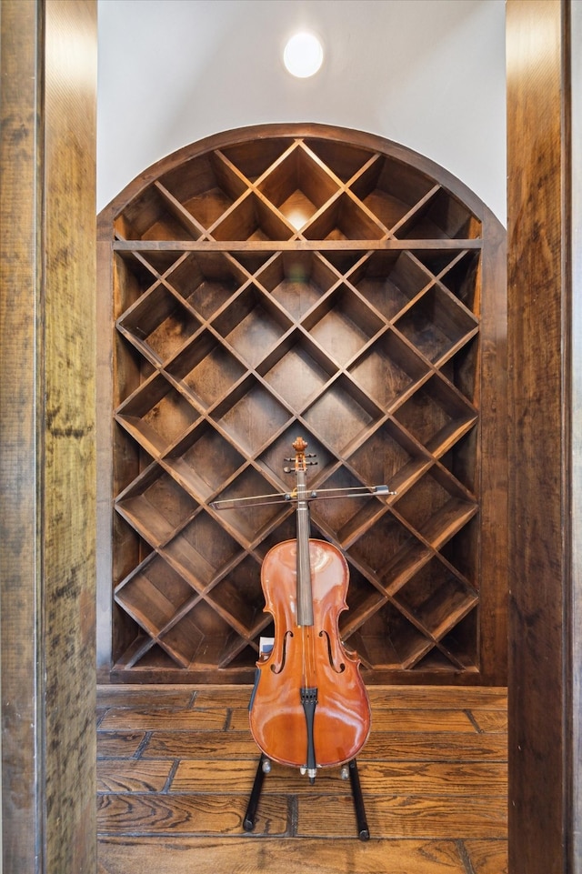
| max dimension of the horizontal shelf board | 6 feet. |
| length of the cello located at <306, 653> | 4 feet. |
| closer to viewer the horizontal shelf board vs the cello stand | The cello stand. |
